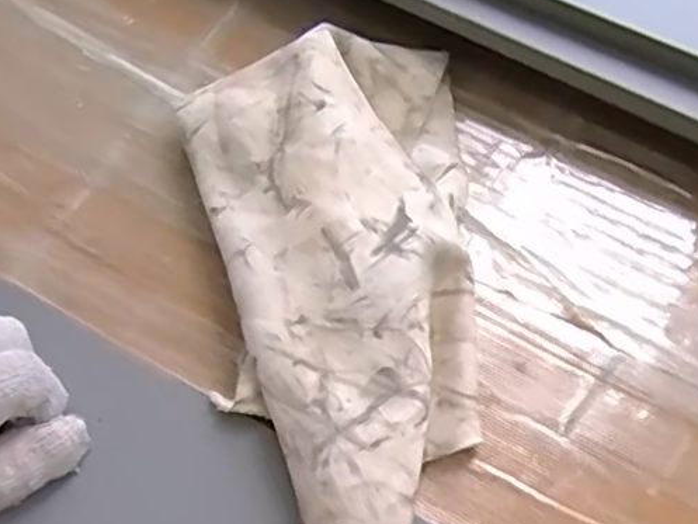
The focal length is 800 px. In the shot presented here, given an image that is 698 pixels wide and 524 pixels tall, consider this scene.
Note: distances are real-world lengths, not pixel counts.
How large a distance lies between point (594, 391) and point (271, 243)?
155mm

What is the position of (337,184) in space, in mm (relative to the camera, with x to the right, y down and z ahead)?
(-5, -32, 349)

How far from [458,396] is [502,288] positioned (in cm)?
6.0

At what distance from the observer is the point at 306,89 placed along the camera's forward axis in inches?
14.84

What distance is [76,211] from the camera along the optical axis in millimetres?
390

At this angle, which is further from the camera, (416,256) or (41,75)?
(41,75)

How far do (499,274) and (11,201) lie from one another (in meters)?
0.238

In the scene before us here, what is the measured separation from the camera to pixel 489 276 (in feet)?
1.201

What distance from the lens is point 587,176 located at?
15.74 inches

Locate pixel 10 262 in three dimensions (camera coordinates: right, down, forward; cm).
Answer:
(-16.1, 0.1, 37.9)

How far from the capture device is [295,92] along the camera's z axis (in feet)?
1.241

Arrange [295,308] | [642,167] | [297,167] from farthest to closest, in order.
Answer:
[642,167]
[297,167]
[295,308]

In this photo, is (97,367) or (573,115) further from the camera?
(573,115)

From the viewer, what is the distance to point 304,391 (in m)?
0.307

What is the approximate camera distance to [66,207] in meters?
0.393

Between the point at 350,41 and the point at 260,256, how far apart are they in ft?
0.438

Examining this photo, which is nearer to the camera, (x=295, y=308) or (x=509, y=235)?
(x=295, y=308)

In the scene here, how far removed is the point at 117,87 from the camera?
42.0 centimetres

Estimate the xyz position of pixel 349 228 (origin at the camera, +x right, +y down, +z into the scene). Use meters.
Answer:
(0.000, -0.013, 0.339)

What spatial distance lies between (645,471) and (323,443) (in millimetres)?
140

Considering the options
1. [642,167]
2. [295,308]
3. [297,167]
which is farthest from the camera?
[642,167]

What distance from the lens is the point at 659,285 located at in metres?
0.368
